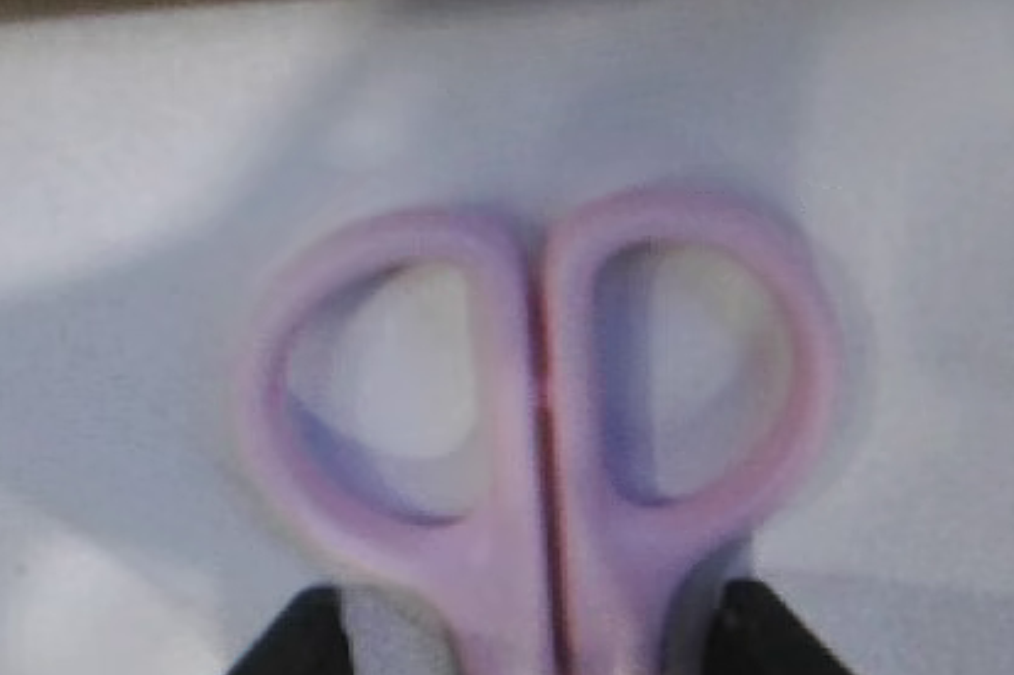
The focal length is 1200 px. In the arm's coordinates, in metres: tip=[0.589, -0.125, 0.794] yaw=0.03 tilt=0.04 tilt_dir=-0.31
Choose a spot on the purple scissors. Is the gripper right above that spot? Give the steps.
Purple scissors: pixel (541, 440)
Going straight down, the gripper lands at: (520, 618)
Offset right in the image ≈ 0.002 m
Offset up in the image ≈ 0.021 m
Image right, in the arm's axes = (cos(yaw), sin(yaw)) = (cos(0.03), sin(0.03)) = (1.000, 0.030)
Image up, in the arm's axes = (-sin(yaw), cos(yaw)) = (-0.030, 1.000)
Move = offset right × image right + offset up × image up = 0.002 × (1.000, 0.030) + 0.021 × (-0.030, 1.000) = (0.001, 0.021) m
Target = tip + move = (0.589, -0.125) + (0.001, 0.021) = (0.590, -0.104) m
Distance to move = √(0.001² + 0.021²) = 0.021 m
Lined up (within 0.02 m)? 0.021 ≥ 0.02, so no
